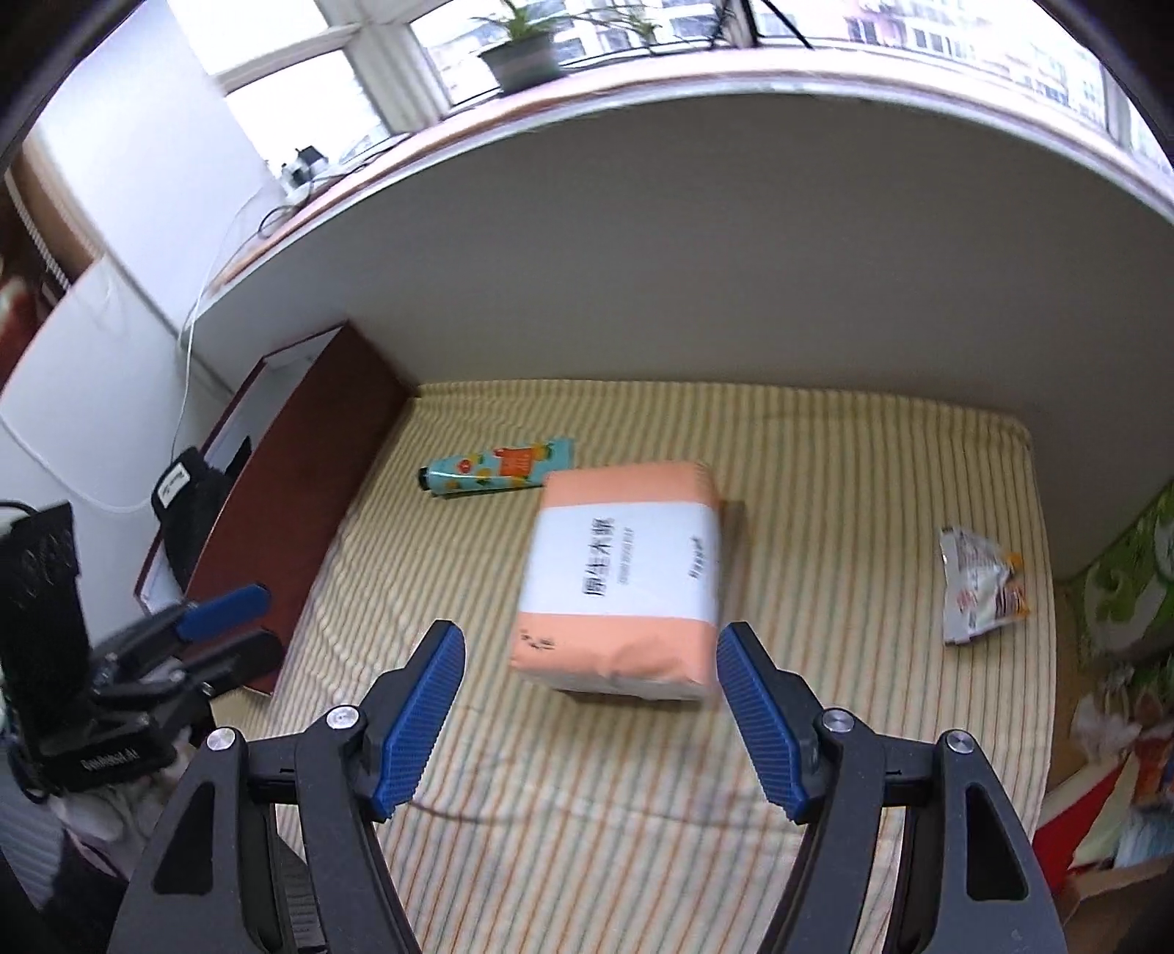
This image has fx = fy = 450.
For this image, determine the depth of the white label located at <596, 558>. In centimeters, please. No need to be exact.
20 centimeters
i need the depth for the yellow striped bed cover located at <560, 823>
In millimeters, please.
181 millimeters
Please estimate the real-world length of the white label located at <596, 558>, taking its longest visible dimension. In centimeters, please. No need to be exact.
9 centimeters
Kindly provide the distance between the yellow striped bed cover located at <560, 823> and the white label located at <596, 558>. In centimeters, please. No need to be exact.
13 centimeters
